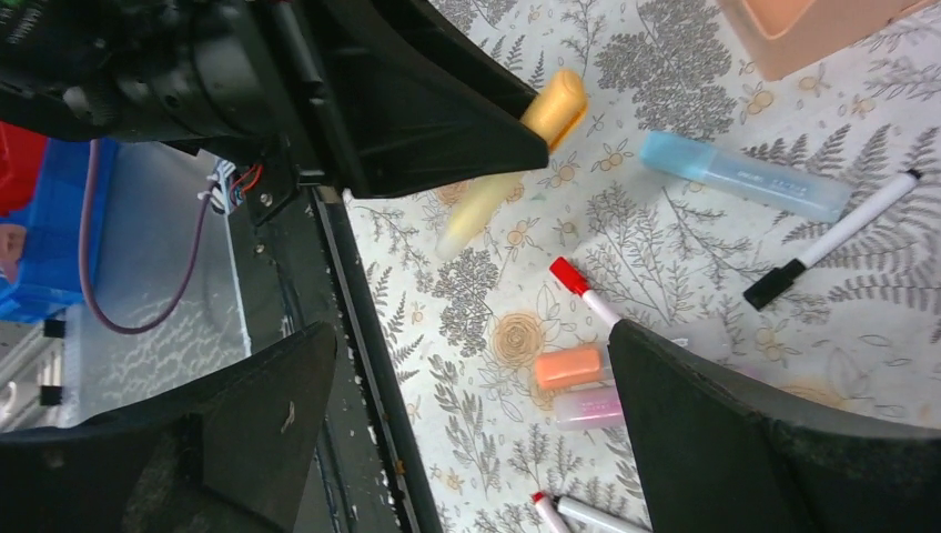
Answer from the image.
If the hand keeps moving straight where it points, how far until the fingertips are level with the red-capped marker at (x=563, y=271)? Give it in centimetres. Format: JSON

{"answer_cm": 12.8}

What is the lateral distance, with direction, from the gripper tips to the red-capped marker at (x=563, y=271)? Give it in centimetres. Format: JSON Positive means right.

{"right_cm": 6.0}

